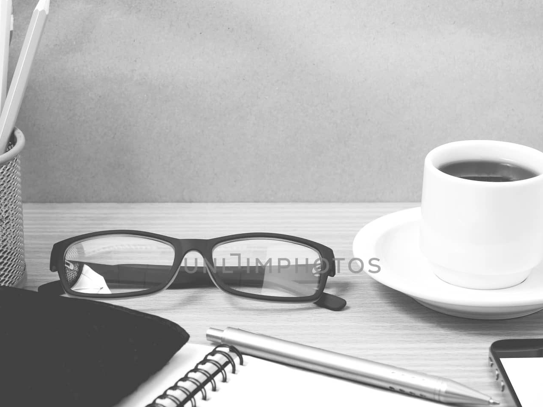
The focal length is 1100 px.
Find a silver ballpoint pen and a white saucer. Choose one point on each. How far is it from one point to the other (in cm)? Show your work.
Silver ballpoint pen: at (350, 366), depth ≈ 48.4 cm
White saucer: at (465, 303), depth ≈ 51.4 cm
Difference in the image plane ≈ 6.2 cm
Depth difference = 51.4 - 48.4 = 3.0 cm
Distance = √(difference in the image plane² + depth difference²) = √(6.2² + 3.0²) = 6.9 cm
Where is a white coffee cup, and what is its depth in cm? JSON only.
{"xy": [495, 215], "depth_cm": 51.0}
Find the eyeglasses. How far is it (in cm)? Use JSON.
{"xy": [219, 257], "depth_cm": 58.1}
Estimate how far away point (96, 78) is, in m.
0.656
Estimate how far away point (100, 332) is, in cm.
47.9
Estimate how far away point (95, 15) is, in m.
0.641
